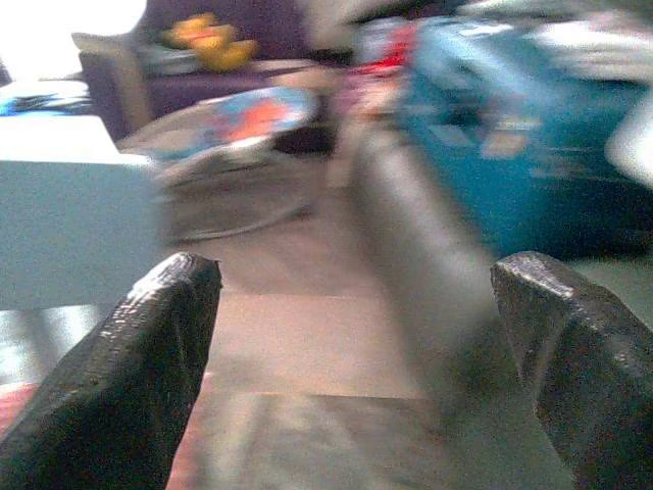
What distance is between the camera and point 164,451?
0.238 ft

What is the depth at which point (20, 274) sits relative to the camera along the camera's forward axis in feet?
1.59

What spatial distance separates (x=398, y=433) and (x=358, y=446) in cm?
9.2

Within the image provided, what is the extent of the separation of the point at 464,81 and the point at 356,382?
0.69 m

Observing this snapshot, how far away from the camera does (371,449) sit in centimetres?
86.4

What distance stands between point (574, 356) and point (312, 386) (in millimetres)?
951

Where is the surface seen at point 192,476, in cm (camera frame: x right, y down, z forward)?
(-16.3, 28.0, 48.9)

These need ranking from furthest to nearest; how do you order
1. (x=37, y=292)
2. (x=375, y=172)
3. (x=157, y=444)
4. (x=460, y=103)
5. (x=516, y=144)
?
1. (x=375, y=172)
2. (x=460, y=103)
3. (x=516, y=144)
4. (x=37, y=292)
5. (x=157, y=444)

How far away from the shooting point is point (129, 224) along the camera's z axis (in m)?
0.48

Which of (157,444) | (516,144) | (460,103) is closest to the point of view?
(157,444)

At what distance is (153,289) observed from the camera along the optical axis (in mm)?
75

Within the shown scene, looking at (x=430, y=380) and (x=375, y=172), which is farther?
(x=375, y=172)

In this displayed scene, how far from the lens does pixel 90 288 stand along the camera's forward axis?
50.6 cm

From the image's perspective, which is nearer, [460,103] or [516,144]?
[516,144]

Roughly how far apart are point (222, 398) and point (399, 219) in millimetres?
559

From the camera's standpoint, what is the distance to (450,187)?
33.83 inches

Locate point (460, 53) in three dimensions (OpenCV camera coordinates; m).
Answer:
(0.253, -0.361, 0.802)

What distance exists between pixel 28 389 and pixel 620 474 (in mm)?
631

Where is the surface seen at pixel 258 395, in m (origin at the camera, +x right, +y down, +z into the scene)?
(-0.162, 0.353, 0.940)

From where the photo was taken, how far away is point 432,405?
0.92m

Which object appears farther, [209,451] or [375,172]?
[375,172]

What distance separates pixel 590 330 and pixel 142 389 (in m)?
0.07

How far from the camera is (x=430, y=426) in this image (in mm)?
907
